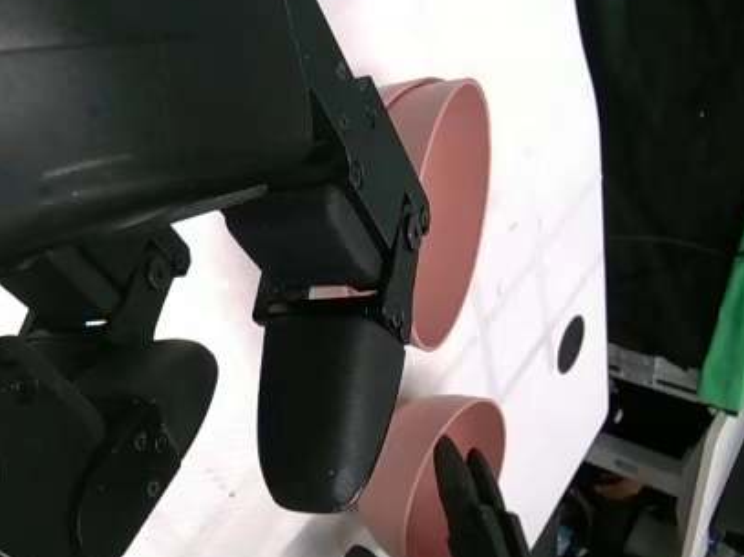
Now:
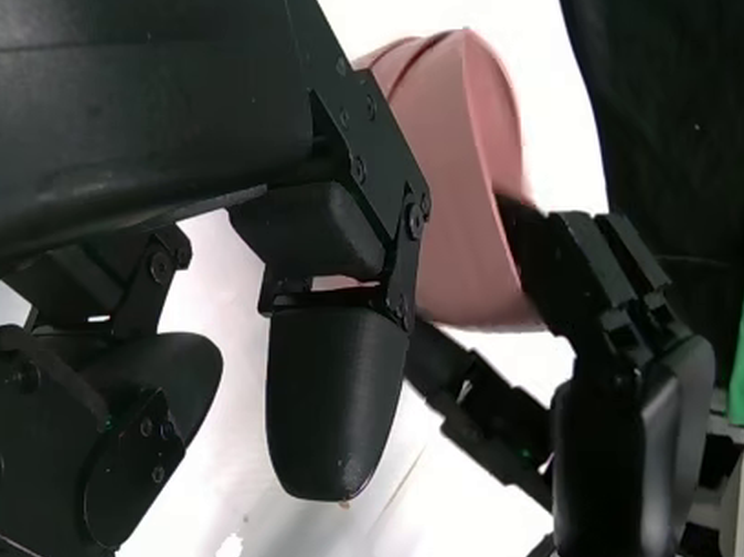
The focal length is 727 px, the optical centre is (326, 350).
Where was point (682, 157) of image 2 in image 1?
[684, 143]
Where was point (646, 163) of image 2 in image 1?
[648, 145]
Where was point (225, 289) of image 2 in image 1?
[228, 290]
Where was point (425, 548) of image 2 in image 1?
hidden
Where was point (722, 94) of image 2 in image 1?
[731, 85]
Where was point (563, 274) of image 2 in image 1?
moved
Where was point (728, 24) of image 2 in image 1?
out of view
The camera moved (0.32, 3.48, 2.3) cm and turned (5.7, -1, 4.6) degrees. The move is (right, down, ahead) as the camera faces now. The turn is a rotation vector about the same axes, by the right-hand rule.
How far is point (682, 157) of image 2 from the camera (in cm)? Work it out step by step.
In image 1: (684, 143)
Lens distortion: small
Corrected for the turn = (684, 143) rotated by (-5.7, 1, -4.6) degrees = (676, 190)
Shift in y = 190 - 157 = 33 px
Pixels from centre = 190 - 350 = -160 px
Depth = (focal length · move down - pixels from centre · move ahead) / shift = (727 · 3.48 - (-160) · 2.3) / 33 = (2529.96 - (-368)) / 33 = 2897.96 / 33 = 87.8 cm
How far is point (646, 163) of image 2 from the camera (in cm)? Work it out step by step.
In image 1: (648, 145)
Lens distortion: small
Corrected for the turn = (648, 145) rotated by (-5.7, 1, -4.6) degrees = (641, 195)
Shift in y = 195 - 163 = 32 px
Pixels from centre = 195 - 350 = -155 px
Depth = (focal length · move down - pixels from centre · move ahead) / shift = (727 · 3.48 - (-155) · 2.3) / 32 = (2529.96 - (-356.5)) / 32 = 2886.46 / 32 = 90.2 cm
